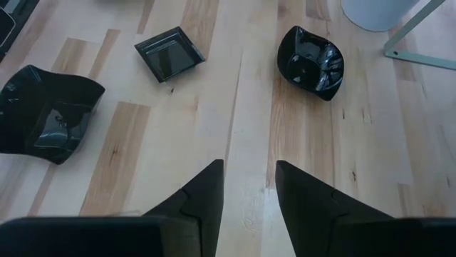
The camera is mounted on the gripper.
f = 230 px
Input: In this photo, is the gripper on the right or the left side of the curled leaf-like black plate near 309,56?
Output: left
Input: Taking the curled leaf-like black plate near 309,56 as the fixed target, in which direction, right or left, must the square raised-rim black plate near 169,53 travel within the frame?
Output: right
